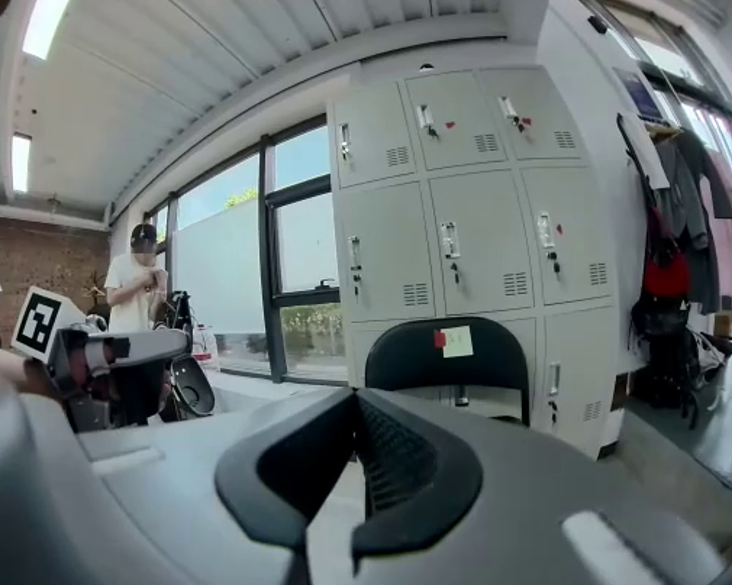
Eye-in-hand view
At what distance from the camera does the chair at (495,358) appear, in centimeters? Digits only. 51.2
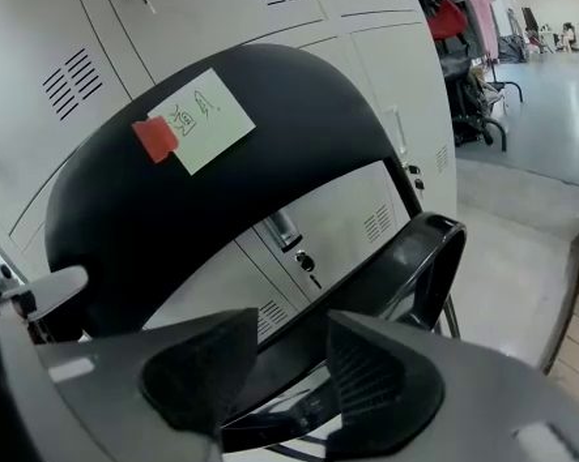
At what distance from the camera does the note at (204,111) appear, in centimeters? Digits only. 15.6
